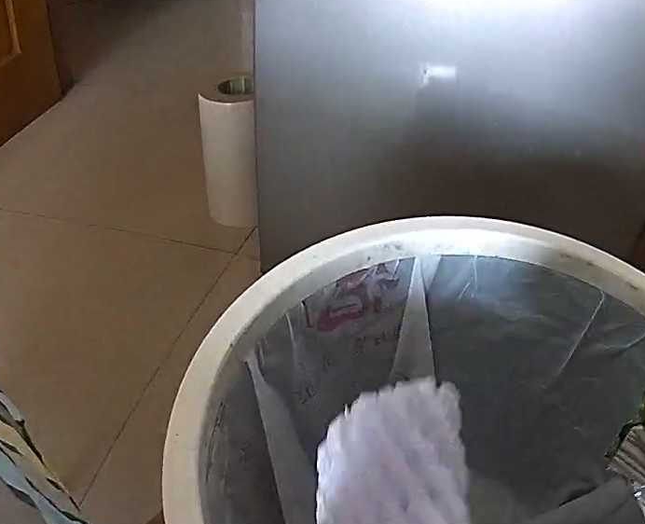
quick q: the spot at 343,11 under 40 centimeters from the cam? no
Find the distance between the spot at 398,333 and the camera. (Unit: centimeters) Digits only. 28.5
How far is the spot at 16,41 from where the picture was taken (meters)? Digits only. 1.260
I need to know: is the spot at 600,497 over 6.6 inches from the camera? yes
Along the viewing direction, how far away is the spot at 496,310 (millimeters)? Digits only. 281
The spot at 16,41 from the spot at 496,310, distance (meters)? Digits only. 1.462
